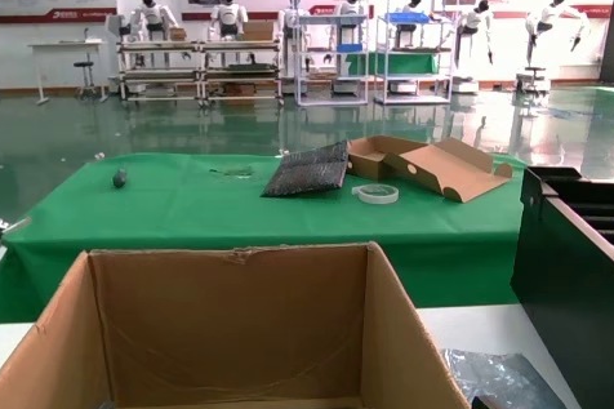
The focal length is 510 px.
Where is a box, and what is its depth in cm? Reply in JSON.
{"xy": [450, 168], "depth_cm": 119.9}
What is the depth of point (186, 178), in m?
1.242
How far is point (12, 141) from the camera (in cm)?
536.7
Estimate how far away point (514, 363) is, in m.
0.458
